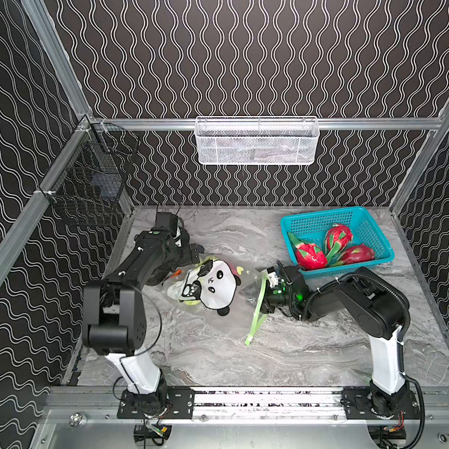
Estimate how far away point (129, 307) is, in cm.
48.1
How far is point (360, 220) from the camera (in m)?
1.10
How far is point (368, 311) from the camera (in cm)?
53.8
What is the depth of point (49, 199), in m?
0.72
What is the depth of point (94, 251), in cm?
102.0
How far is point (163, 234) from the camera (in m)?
0.69
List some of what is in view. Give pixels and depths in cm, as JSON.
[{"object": "black wire basket", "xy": [93, 178], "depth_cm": 92.7}]
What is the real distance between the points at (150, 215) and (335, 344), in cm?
88.2
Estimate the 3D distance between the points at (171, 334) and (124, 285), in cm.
45.3
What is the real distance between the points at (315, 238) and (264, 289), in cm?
40.7
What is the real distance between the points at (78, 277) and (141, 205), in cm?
45.7
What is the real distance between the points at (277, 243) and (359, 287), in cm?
51.7
